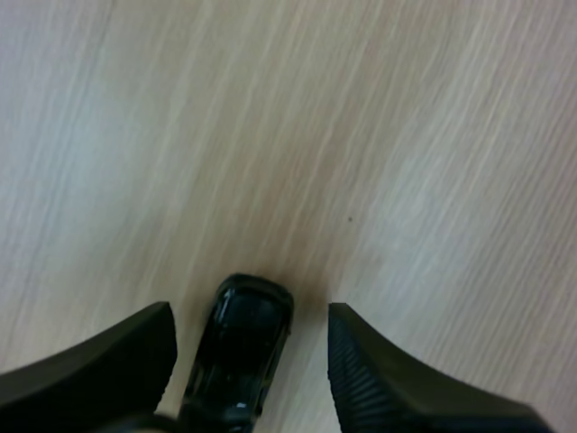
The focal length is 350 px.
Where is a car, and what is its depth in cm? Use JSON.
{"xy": [241, 347], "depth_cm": 11.4}
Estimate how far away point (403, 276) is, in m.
0.13
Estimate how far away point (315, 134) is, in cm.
12.4
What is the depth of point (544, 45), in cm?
12.2
